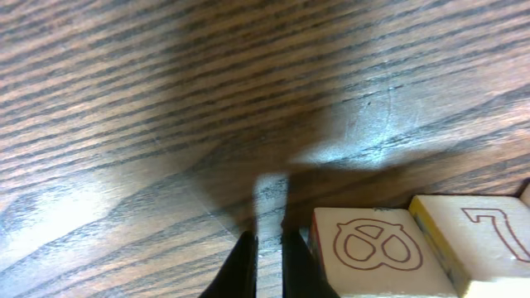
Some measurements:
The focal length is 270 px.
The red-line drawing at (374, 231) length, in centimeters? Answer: Somewhere around 2.3 cm.
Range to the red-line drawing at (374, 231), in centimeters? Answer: 7.9 cm.
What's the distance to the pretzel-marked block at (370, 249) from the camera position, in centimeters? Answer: I'd say 7.4 cm.
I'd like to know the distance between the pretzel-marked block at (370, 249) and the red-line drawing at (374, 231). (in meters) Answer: ~0.007 m
